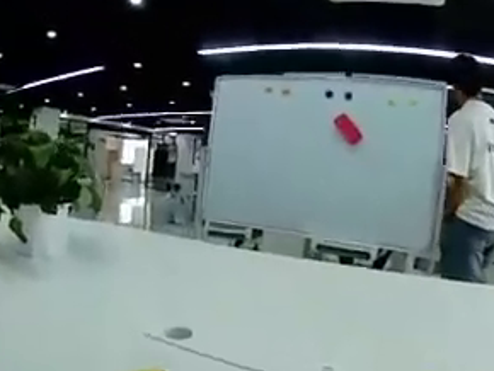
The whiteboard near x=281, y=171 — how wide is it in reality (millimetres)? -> ~609 millimetres.
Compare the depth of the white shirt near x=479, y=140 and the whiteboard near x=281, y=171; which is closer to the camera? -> The whiteboard.
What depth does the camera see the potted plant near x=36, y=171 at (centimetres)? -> ~63.2 centimetres.
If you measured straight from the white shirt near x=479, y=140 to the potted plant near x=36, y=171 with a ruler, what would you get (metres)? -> ~1.811 metres.
